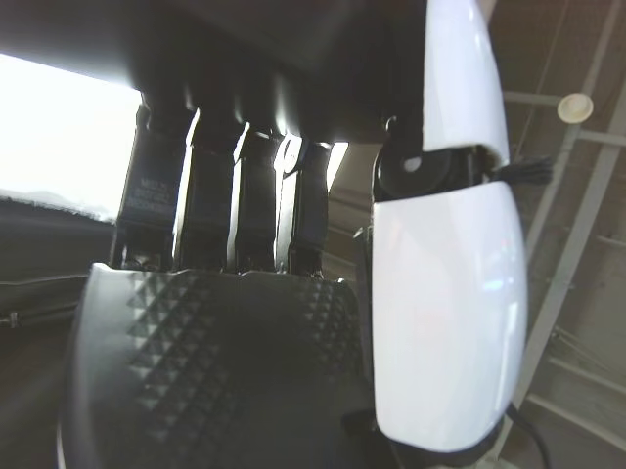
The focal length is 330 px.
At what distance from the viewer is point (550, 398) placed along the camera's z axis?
2.036 m

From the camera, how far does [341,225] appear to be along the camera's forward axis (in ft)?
7.646

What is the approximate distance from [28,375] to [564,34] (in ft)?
10.130

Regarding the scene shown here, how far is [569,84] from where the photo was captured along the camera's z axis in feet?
6.720

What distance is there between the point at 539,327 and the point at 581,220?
2.140 ft

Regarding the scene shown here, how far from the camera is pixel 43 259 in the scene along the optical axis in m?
0.391

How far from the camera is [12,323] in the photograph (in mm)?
466

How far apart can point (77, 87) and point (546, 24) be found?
2.913 metres

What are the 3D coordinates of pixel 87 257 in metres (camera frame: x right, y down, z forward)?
(-0.318, 0.000, 0.433)

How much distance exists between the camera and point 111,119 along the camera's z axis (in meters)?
0.357

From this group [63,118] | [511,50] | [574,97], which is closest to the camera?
[63,118]

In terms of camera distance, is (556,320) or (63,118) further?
(556,320)

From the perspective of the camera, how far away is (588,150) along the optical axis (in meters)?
1.819

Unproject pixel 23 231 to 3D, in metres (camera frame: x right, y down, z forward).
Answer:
(-0.344, -0.030, 0.363)

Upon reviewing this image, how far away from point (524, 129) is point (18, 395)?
8.470 ft

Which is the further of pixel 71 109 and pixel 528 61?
pixel 528 61

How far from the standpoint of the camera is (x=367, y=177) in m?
2.237

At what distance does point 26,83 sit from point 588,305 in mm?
2562

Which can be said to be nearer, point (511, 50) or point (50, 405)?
point (50, 405)

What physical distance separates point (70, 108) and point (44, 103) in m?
0.023

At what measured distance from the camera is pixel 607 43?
173.0cm

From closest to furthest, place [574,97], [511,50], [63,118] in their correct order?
[63,118] → [574,97] → [511,50]

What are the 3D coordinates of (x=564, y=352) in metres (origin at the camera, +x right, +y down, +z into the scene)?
(1.517, 0.597, 2.004)
